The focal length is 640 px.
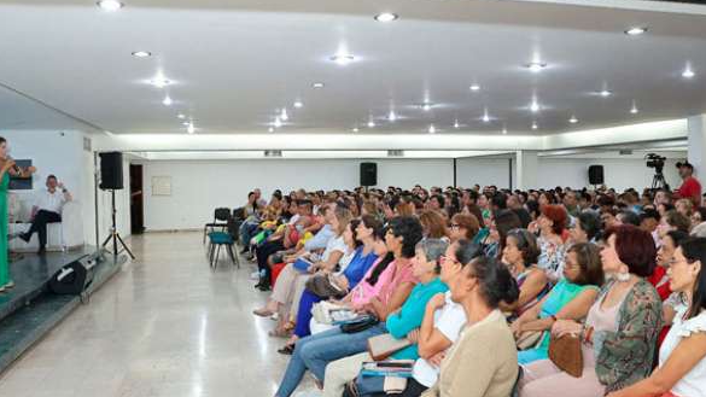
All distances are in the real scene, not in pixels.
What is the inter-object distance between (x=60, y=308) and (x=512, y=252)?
15.9 ft

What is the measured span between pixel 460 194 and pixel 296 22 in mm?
8940

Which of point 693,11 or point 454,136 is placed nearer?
point 693,11

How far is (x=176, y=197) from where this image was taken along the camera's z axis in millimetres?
19431

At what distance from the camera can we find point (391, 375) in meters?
2.87

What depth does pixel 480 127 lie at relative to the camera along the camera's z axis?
1376 centimetres

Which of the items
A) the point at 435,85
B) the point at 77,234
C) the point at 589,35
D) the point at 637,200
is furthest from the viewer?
the point at 77,234

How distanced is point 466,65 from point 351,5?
2.63 m

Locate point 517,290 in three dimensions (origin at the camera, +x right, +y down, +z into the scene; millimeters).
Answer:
(627, 350, 2427)

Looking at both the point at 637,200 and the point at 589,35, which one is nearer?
the point at 589,35

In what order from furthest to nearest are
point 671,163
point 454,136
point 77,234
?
point 671,163
point 454,136
point 77,234

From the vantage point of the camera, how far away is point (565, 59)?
596 cm

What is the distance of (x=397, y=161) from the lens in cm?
2063

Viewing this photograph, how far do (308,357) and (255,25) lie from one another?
2321 mm

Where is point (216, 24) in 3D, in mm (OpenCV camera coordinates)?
(-934, -1191, 4438)

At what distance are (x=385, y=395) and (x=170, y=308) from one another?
4.94 m

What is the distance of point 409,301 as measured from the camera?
3.22m

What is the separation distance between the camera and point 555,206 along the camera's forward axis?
16.9 ft

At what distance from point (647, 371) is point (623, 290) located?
0.41m

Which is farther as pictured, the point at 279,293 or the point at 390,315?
the point at 279,293

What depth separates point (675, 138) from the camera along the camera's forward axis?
1221 centimetres

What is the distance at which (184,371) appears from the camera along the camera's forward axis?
4.79 meters

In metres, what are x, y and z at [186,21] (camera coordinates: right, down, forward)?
(-1.11, -1.19, 4.33)
